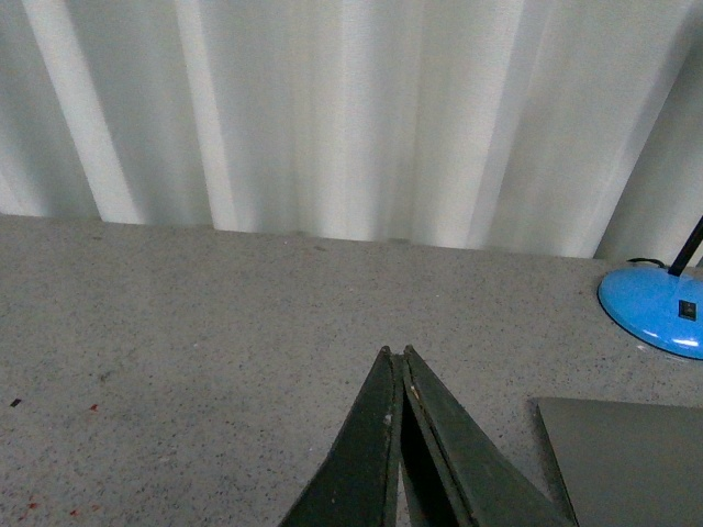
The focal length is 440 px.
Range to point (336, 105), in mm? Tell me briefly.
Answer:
The estimated depth of point (336, 105) from the camera is 465 millimeters.
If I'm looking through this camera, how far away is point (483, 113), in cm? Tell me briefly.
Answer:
In camera coordinates, point (483, 113) has a depth of 45.7 centimeters.
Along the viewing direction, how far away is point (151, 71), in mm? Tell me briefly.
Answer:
The estimated depth of point (151, 71) from the camera is 476 millimeters.
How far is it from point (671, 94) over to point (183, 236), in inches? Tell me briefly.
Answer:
Measured in 3D, the distance from point (671, 94) to point (183, 236) is 22.9 inches.
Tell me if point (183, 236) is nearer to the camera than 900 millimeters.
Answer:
Yes
